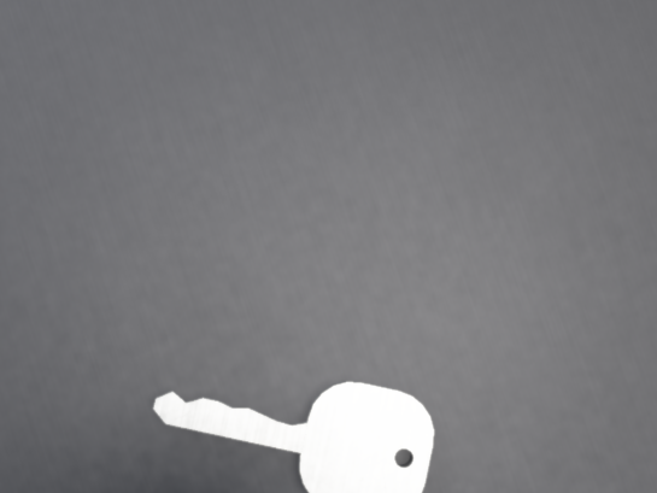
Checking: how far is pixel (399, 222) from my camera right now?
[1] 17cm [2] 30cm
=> [1]
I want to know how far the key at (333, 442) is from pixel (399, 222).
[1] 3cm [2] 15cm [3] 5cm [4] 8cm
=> [3]
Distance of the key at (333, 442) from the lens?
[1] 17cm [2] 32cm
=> [1]
